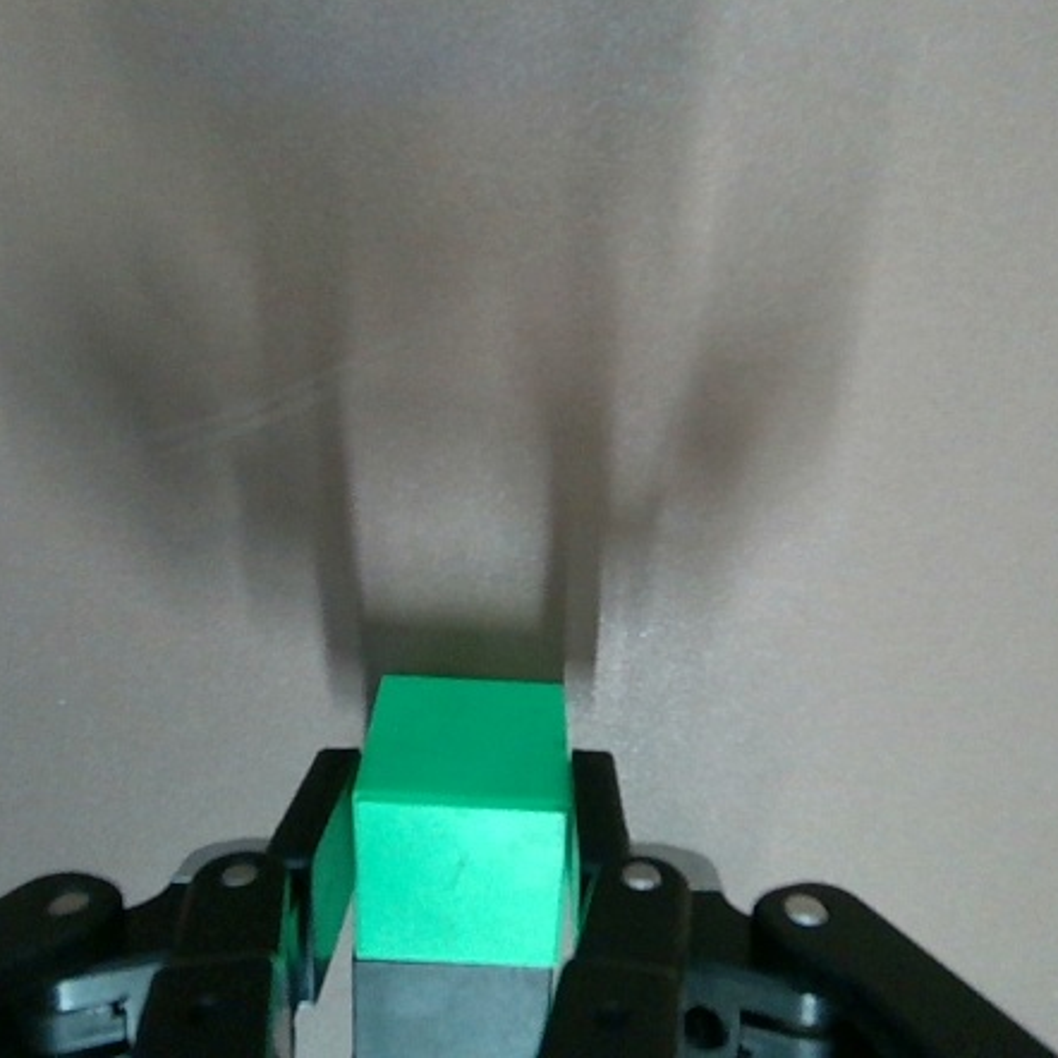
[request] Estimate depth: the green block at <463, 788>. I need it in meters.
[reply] 0.144
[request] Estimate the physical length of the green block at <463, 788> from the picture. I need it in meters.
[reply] 0.046
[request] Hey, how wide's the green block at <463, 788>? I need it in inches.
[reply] 1.3
